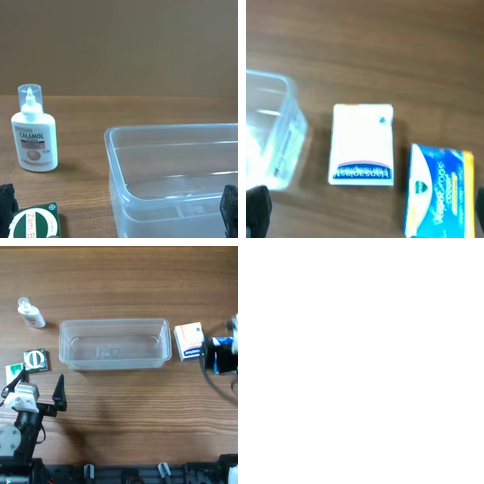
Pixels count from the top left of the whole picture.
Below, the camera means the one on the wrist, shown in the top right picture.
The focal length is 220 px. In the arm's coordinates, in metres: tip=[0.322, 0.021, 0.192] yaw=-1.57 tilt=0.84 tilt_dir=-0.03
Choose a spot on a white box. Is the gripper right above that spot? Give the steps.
White box: at (361, 143)
Spot straight below the gripper: (373, 206)
Error right in the image ≈ -0.017 m
Error up in the image ≈ 0.075 m
Image right, in the arm's axes = (cos(yaw), sin(yaw)) = (cos(-1.57), sin(-1.57)) = (0.001, -1.000)
Image up, in the arm's axes = (-sin(yaw), cos(yaw)) = (1.000, 0.001)
Move = error right · image right + error up · image up = -0.017 · (0.001, -1.000) + 0.075 · (1.000, 0.001) = (0.075, 0.017) m
New position = tip + move = (0.322, 0.021) + (0.075, 0.017) = (0.397, 0.038) m
Distance to move = √(0.075² + 0.017²) = 0.077 m
Lined up (within 0.02 m)? 0.077 ≥ 0.02, so no
